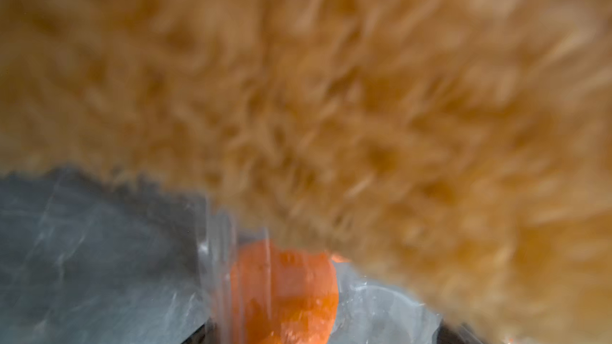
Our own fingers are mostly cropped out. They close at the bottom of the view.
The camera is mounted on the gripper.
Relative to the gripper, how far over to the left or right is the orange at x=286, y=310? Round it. 0.02 m left
